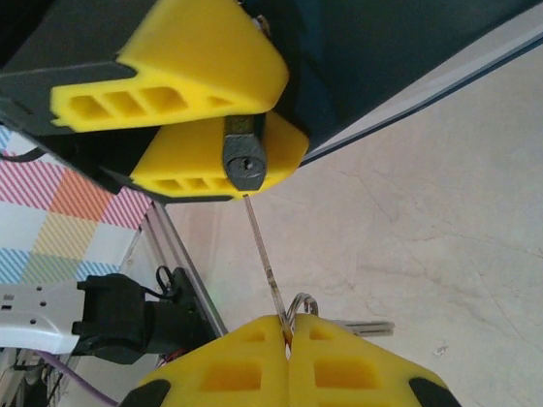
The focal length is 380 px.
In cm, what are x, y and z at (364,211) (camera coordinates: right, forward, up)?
(8.4, 34.4, -0.7)

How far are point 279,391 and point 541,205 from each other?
24.6cm

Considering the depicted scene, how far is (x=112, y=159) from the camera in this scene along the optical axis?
144 millimetres

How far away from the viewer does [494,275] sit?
24.7cm

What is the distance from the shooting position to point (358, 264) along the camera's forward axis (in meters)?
0.334

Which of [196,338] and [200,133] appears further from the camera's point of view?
[196,338]

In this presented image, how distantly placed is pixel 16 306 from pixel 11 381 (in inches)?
41.96

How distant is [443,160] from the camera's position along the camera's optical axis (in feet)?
0.970

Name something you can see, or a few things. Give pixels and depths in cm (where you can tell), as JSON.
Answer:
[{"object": "small dark padlock", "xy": [244, 160], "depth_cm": 11.2}, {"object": "key", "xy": [264, 251]}]

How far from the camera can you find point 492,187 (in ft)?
0.860

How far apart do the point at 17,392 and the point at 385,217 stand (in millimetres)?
1403

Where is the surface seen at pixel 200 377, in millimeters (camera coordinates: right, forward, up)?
(-12, 67, -30)

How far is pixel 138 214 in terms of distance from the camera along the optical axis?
754 millimetres

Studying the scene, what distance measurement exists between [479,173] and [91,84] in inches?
10.39

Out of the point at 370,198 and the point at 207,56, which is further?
the point at 370,198

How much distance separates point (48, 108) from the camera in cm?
10.5

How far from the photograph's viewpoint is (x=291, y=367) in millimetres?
68

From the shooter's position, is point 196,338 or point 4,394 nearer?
point 196,338
